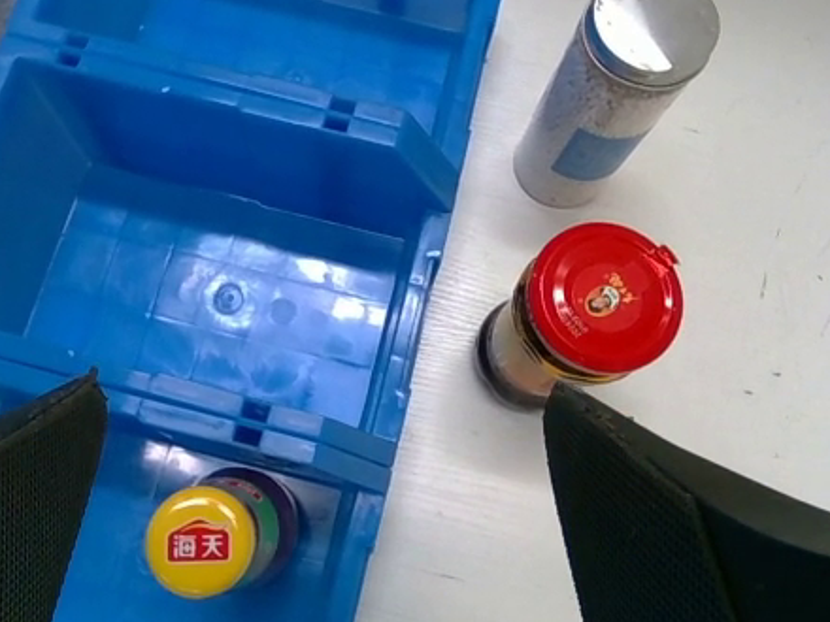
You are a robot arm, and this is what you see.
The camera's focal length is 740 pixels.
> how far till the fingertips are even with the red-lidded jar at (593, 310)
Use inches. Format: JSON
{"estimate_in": 4.5}
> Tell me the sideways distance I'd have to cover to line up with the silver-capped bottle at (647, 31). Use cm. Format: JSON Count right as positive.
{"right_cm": 13.5}
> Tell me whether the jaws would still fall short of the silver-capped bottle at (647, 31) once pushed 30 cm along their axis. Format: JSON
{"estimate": false}
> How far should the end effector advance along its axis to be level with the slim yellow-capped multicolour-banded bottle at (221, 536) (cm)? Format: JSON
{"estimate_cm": 0.8}
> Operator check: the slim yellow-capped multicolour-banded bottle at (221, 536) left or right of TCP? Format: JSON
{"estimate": "left"}
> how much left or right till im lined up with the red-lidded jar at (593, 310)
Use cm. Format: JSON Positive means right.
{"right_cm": 10.5}
